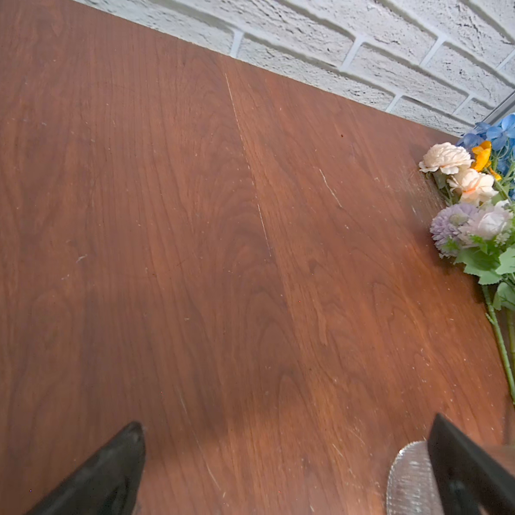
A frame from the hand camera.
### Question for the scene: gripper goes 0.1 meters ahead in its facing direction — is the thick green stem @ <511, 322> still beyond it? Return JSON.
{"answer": true}

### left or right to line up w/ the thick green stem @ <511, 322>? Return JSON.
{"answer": "right"}

